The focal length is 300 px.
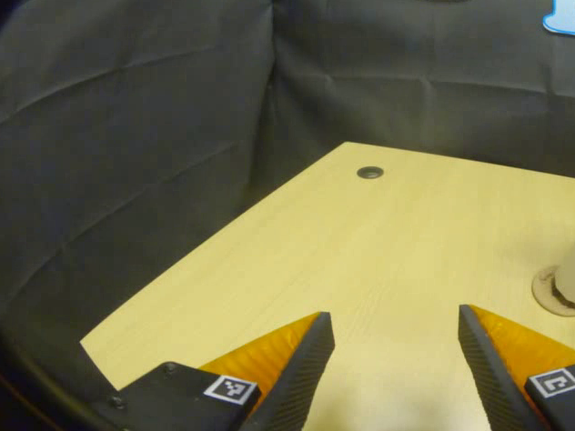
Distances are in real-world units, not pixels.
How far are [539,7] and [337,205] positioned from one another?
2.476 ft

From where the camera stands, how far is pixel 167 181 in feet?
2.735

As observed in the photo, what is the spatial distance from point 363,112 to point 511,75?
44.6 cm

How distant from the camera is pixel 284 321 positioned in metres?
0.344

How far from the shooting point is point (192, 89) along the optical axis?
0.770 meters

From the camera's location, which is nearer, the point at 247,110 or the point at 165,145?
the point at 165,145

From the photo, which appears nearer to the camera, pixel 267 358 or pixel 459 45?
pixel 267 358

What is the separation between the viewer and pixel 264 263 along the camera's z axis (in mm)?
446

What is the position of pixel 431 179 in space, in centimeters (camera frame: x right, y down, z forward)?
(30.8, -8.6, 56.5)

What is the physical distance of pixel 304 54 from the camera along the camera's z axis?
0.837m

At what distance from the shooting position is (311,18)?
759 millimetres

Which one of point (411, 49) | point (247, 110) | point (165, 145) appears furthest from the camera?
point (247, 110)

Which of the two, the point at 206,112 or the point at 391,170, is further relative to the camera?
the point at 206,112

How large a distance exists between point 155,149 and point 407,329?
0.788 m

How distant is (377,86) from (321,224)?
0.518 meters

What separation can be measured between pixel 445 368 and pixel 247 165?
3.044ft

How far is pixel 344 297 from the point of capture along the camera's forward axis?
14.05 inches

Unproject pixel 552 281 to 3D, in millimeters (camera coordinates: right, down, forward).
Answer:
(332, 117, 255)

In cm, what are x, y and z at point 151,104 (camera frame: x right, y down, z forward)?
(-41.2, -32.0, 70.3)

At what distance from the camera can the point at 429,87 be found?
0.625 metres

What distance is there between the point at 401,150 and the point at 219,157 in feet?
1.899

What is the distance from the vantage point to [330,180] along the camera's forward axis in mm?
637

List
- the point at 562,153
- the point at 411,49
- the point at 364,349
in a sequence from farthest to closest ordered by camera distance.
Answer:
the point at 411,49
the point at 562,153
the point at 364,349
